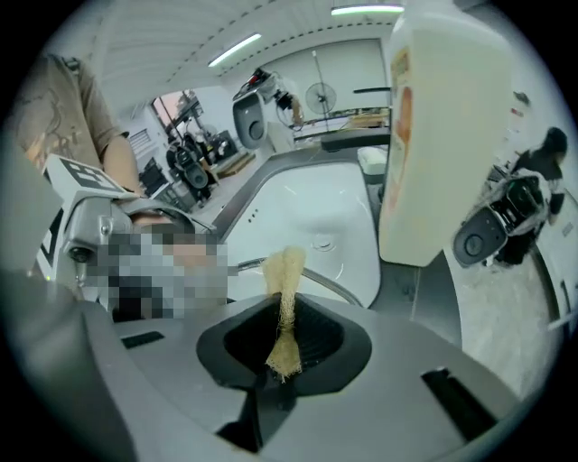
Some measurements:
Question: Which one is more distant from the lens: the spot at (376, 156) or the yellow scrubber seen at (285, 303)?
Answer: The spot at (376, 156)

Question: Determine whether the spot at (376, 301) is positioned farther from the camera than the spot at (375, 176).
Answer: Nope

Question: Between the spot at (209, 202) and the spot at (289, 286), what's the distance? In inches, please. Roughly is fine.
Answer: About 117 in

